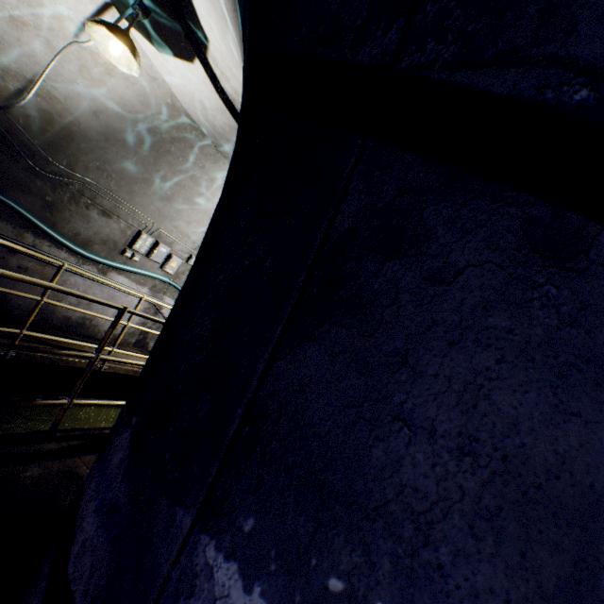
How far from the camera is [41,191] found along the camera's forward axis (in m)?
4.45

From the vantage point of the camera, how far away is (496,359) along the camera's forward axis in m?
0.47

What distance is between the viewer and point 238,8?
1.50 metres

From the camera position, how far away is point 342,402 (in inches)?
20.2

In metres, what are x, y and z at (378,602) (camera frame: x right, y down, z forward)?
(0.11, 0.44, 0.45)

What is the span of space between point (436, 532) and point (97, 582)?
0.69 meters

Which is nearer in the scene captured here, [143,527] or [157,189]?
[143,527]

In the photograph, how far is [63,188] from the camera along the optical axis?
4.66 metres

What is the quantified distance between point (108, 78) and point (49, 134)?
3.86 ft

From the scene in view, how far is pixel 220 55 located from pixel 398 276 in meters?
3.39

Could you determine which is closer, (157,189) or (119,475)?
(119,475)

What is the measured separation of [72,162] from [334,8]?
5384 mm

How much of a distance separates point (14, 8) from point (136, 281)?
4.09 metres

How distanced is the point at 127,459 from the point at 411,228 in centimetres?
80

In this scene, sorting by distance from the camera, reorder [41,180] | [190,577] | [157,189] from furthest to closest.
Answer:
1. [157,189]
2. [41,180]
3. [190,577]

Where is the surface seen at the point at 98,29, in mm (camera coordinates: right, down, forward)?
(-1765, -2363, 2621)

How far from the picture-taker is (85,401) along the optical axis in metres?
2.88

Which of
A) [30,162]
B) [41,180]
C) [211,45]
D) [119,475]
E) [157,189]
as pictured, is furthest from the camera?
[157,189]

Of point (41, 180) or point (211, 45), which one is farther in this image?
point (41, 180)

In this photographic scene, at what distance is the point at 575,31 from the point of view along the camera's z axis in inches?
18.2

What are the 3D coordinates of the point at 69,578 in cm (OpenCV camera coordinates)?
(-52, 62, 68)

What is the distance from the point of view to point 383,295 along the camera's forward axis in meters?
0.53

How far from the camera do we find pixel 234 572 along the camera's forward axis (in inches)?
20.1
